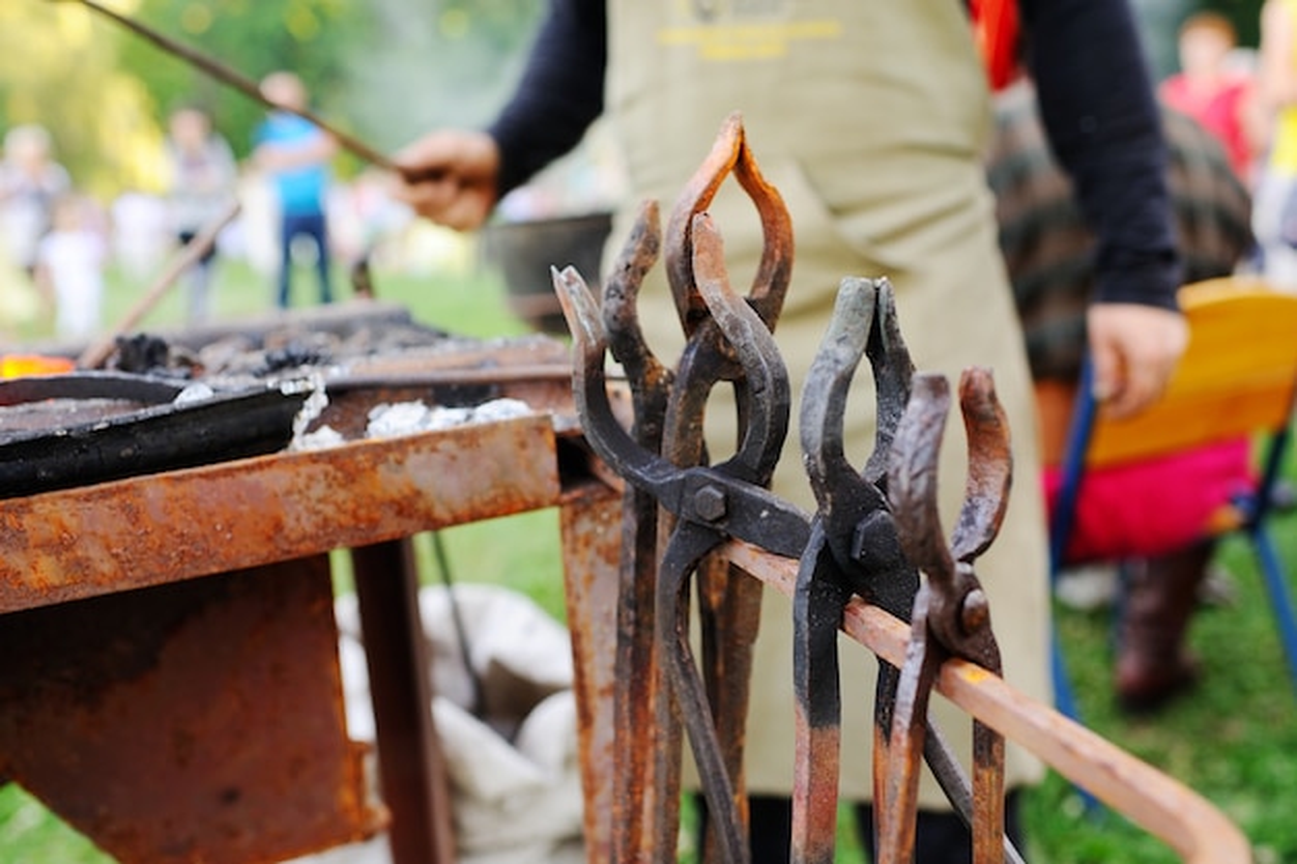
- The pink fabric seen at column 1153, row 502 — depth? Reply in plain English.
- The distance between the camera and the pink fabric seen at column 1153, row 502 comes out to 9.7 feet.
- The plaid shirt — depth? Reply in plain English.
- The distance between the camera and the plaid shirt comes out to 9.3 feet.
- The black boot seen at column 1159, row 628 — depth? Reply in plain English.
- The distance between the camera and the black boot seen at column 1159, row 628 comes out to 10.2 feet.
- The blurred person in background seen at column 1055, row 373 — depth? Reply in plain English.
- The distance between the camera and the blurred person in background seen at column 1055, row 373 comes out to 9.5 feet.
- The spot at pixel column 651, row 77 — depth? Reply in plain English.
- The distance between the camera and the spot at pixel column 651, row 77 comes out to 7.3 feet.
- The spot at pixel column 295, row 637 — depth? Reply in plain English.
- The distance between the camera and the spot at pixel column 295, row 637 comes out to 6.6 feet.
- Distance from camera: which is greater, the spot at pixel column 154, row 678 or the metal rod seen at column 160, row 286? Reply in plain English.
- Of the spot at pixel column 154, row 678 and the metal rod seen at column 160, row 286, the more remote from the camera is the metal rod seen at column 160, row 286.
